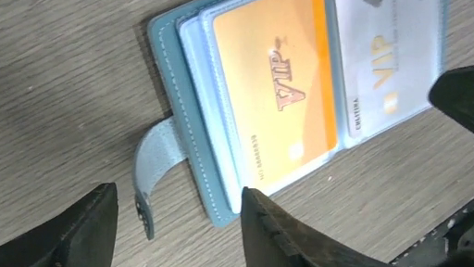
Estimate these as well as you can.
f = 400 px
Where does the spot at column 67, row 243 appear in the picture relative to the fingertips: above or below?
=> In the picture, the spot at column 67, row 243 is below the fingertips.
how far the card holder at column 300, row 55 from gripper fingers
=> It measures 8.3 centimetres.
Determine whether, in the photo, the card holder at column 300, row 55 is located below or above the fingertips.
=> The card holder at column 300, row 55 appears above the fingertips in the photo.
